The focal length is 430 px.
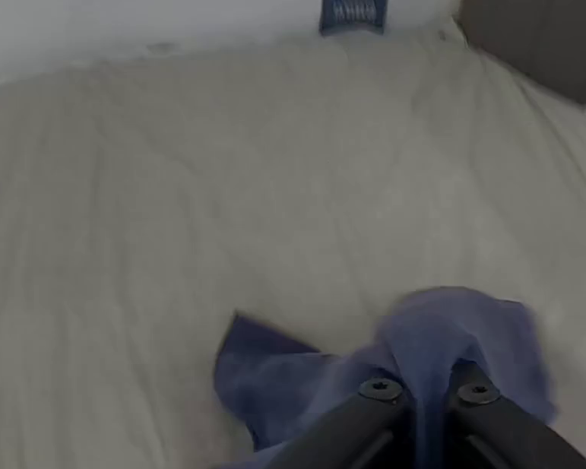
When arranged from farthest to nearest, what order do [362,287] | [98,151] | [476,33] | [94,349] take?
[476,33] → [98,151] → [362,287] → [94,349]

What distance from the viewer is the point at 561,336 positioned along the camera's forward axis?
382 millimetres

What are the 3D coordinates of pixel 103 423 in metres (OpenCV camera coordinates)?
(-0.174, 0.162, 0.346)

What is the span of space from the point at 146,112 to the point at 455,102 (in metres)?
0.528

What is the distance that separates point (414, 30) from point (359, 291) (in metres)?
0.822

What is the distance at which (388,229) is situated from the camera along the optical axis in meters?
0.494

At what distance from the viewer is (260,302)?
0.432 metres

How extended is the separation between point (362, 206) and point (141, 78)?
517 mm

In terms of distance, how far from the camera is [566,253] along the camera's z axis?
0.451 m

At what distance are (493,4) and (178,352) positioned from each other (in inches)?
36.17

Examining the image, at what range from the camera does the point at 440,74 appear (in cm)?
78.1

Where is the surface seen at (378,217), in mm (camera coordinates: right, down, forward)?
(100, -20, 508)

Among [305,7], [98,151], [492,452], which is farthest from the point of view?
[305,7]

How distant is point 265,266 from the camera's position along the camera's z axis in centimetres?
46.2

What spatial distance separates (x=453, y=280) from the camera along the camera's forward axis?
1.447 feet

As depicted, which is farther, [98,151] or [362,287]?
[98,151]

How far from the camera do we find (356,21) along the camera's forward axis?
1.017 metres

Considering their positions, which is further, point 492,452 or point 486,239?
point 486,239

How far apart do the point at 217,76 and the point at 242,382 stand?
1.950 feet

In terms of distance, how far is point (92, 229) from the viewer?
49.4 centimetres

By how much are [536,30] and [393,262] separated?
2.019ft

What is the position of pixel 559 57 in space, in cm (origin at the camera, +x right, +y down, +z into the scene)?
(48.6, -33.3, 65.2)

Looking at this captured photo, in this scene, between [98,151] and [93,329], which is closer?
[93,329]
